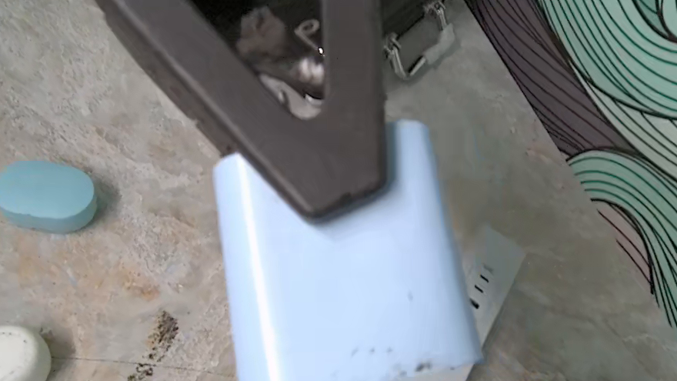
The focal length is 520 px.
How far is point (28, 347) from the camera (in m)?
0.305
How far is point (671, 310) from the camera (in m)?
0.512
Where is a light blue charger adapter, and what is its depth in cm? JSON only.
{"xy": [345, 291], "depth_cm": 8.8}
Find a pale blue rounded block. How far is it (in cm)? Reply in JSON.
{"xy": [43, 195], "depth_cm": 35.6}
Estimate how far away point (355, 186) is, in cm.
8.6
